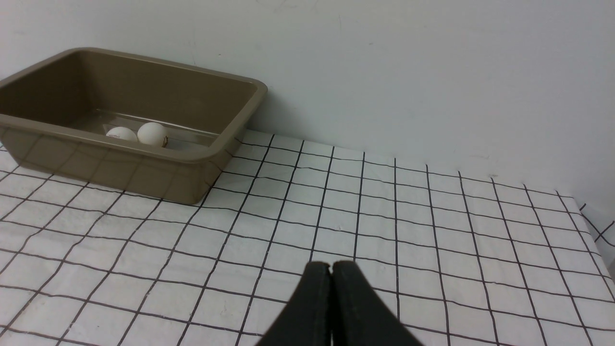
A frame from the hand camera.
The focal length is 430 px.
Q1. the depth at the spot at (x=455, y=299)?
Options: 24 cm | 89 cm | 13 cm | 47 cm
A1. 47 cm

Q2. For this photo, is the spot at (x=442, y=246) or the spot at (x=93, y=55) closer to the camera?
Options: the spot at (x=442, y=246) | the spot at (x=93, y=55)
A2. the spot at (x=442, y=246)

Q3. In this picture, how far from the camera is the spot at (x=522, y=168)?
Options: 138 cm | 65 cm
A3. 65 cm

